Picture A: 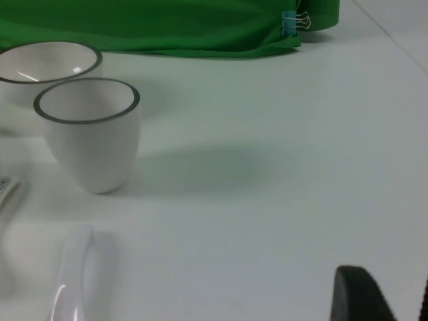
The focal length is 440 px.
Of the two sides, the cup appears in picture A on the left.
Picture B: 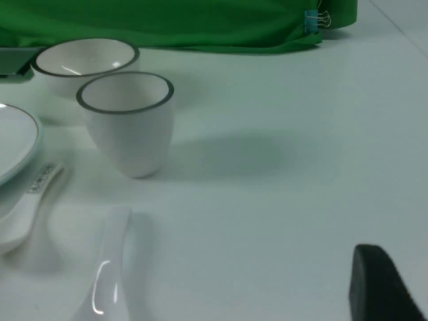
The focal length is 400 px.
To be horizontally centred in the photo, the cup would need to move right.
